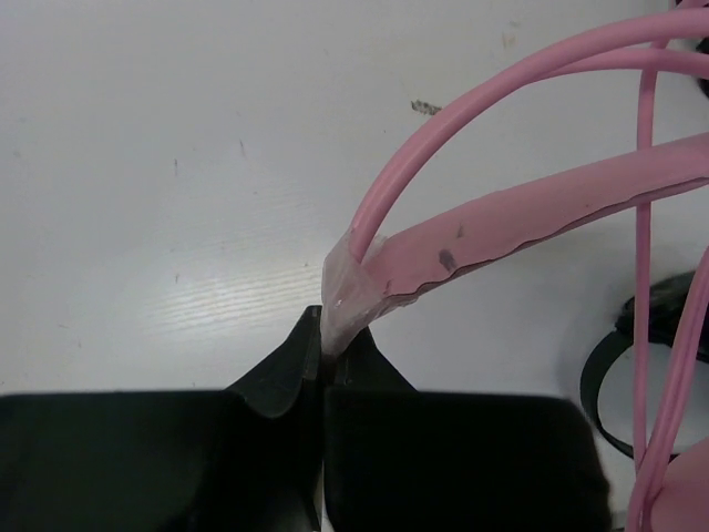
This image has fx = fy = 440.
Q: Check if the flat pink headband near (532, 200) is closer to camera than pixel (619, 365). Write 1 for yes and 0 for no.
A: 1
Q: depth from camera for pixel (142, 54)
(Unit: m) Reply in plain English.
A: 0.409 m, roughly.
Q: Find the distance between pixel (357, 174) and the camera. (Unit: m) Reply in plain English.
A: It's about 0.399 m away.
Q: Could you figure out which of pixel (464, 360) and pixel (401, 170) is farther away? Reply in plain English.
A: My answer is pixel (464, 360).
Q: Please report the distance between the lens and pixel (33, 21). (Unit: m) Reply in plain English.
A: About 0.412 m from the camera.
